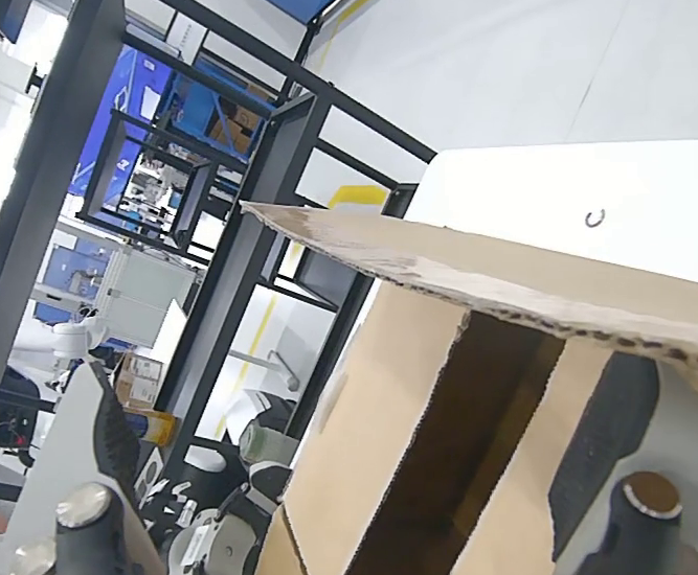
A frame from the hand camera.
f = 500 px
- Can you estimate how far the spot at (655, 499) is from the spot at (639, 43)? I need it in centimetres. Round it.
- About 158 centimetres
- Looking at this photo, would you say the spot at (240, 214) is nearer to the camera than the spot at (610, 101)? Yes or no?
- Yes
- In terms of distance to the camera, which is greater: the spot at (639, 43) or the spot at (335, 531)?
- The spot at (639, 43)
